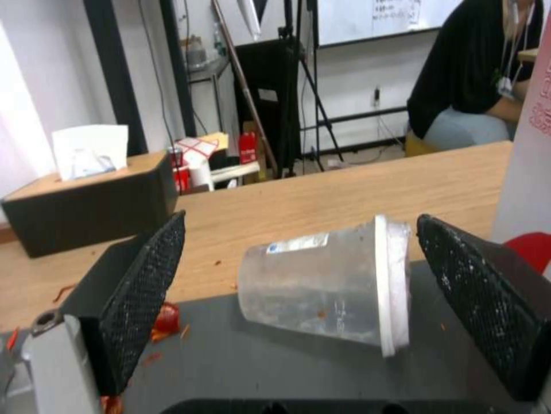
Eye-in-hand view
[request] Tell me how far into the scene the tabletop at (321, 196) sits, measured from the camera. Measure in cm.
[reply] 48.5 cm
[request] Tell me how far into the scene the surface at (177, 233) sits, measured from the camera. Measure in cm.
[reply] 11.4 cm
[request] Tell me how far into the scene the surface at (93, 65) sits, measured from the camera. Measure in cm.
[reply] 64.1 cm
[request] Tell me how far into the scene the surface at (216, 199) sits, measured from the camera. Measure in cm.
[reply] 52.3 cm
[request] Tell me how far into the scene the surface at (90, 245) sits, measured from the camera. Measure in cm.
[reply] 45.0 cm
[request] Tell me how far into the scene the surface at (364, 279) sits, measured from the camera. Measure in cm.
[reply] 21.2 cm
